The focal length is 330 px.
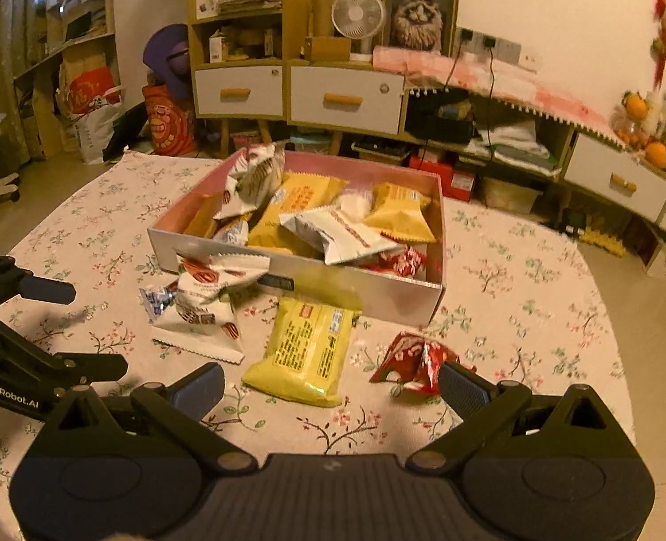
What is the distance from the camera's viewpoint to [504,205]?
1.032 meters

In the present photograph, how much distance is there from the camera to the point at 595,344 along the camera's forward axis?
24.0 centimetres

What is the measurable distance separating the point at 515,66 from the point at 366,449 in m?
1.305

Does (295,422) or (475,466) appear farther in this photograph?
(295,422)

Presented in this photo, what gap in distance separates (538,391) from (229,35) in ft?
4.386

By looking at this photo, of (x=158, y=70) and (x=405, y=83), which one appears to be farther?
(x=158, y=70)

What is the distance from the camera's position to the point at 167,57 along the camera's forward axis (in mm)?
989

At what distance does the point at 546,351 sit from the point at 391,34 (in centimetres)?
118.3

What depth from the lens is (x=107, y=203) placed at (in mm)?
397

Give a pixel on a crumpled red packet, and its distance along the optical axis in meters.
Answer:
[416,361], 0.200 meters

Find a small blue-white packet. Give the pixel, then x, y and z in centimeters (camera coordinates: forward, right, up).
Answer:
(155, 301), at (24.0, -14.4, -2.4)

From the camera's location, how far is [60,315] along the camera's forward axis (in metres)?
0.241

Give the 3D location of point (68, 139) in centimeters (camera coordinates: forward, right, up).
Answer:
(135.9, -155.1, 80.4)

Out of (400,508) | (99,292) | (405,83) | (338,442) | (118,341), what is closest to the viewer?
(400,508)

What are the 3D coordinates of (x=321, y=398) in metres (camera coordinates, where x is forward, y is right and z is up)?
(0.189, -0.007, -0.077)

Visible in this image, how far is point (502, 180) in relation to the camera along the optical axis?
3.195ft

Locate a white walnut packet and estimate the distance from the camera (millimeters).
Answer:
(209,297), 208 millimeters

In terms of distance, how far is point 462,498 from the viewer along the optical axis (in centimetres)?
4.2

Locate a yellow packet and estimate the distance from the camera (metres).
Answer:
(307, 352), 0.202 metres

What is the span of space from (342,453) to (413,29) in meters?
1.267

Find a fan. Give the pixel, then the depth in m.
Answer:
[358, 16], 0.845 m

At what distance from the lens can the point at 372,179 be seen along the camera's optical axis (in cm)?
38.5
